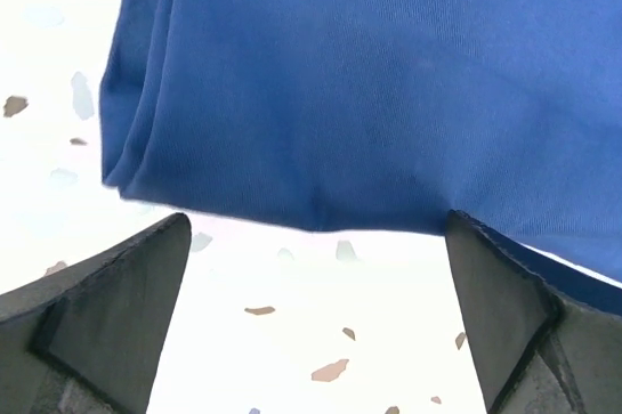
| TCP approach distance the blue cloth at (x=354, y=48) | 3.6 centimeters |
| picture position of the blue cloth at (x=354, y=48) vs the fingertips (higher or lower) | higher |
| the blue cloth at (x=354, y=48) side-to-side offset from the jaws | right by 1.2 centimeters |
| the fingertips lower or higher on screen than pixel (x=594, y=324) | higher |
